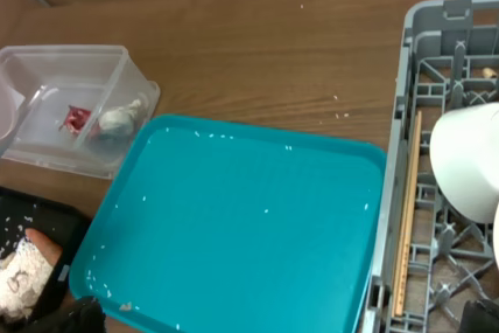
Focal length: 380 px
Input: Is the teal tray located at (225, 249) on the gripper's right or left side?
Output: left
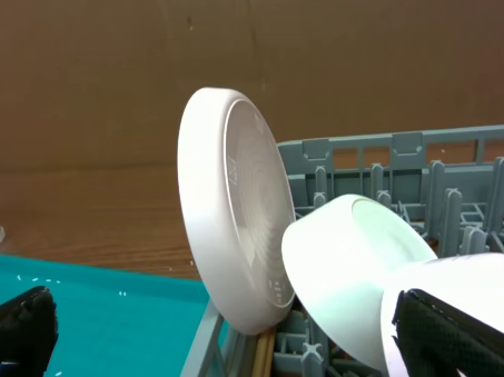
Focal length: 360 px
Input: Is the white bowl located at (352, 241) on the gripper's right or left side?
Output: right
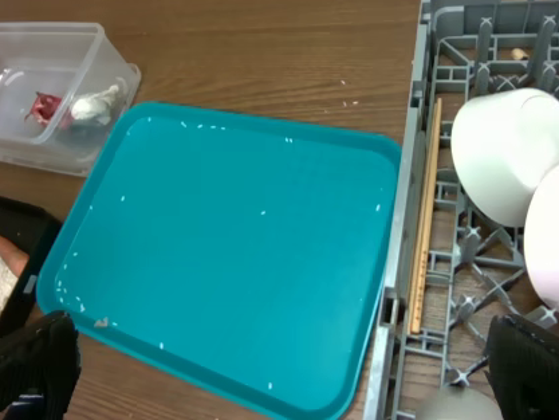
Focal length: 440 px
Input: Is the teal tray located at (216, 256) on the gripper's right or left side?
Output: left
